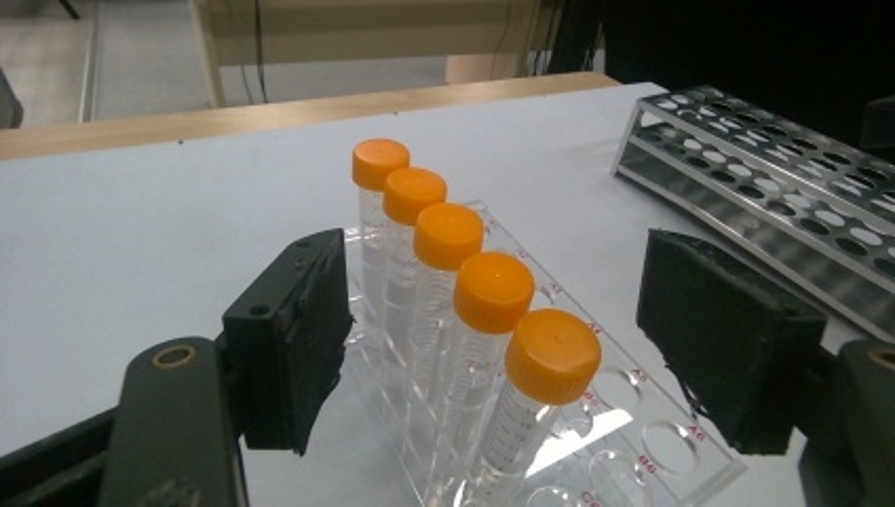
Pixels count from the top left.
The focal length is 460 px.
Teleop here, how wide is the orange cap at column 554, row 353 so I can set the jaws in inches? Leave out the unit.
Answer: 0.7
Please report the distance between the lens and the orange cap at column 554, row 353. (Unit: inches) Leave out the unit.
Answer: 4.0
